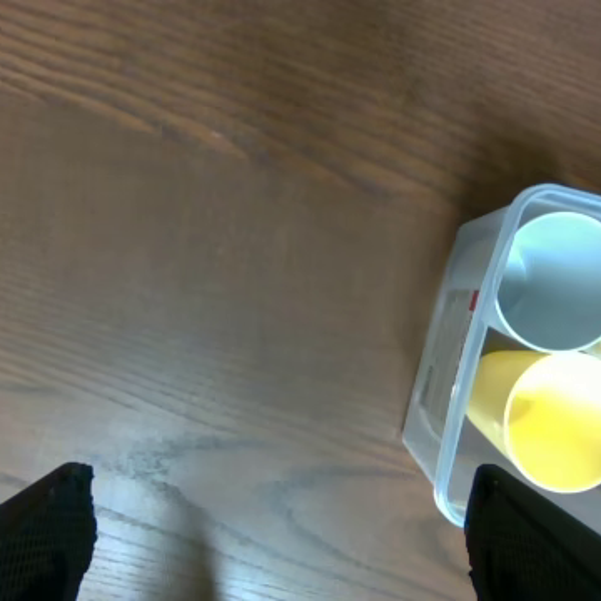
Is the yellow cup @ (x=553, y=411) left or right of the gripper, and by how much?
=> right by 16.8cm
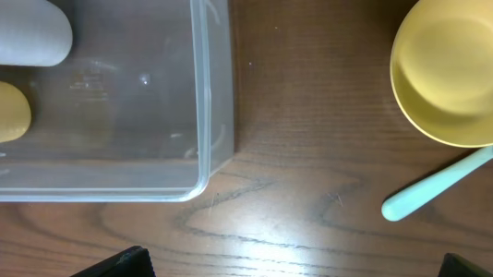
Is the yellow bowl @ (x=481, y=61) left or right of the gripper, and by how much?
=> right by 15.6cm
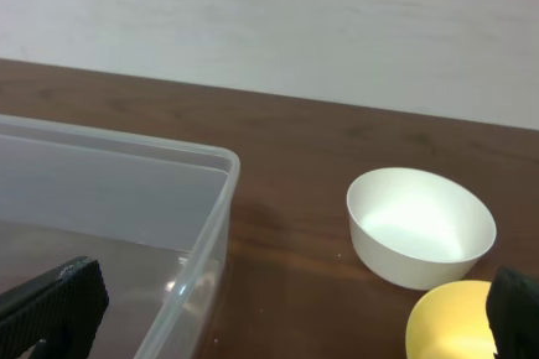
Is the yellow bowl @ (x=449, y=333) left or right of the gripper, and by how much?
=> right by 10.8cm
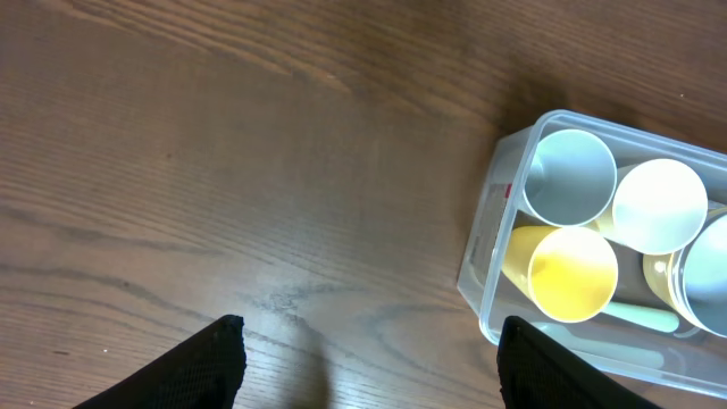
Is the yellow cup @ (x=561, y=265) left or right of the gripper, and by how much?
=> right by 17.2cm
